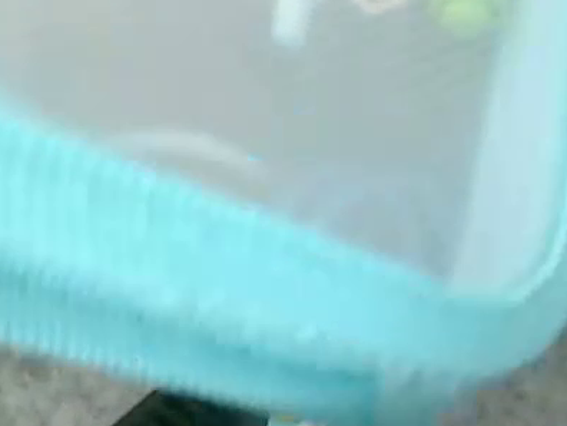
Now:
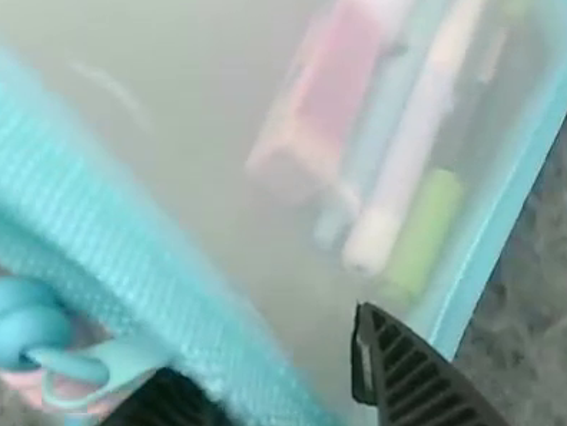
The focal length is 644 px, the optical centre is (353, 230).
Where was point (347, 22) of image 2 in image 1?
out of view
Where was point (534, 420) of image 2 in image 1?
out of view
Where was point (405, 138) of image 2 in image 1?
out of view
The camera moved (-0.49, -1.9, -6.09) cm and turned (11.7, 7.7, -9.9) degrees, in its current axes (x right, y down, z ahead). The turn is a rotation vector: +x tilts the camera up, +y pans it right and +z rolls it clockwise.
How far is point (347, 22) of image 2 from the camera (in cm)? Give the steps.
Same point in image 1: out of view, so can't triangulate
Estimated depth ≈ 18.6 cm
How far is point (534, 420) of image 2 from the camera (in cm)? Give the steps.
Same point in image 1: out of view, so can't triangulate
Estimated depth ≈ 22.6 cm
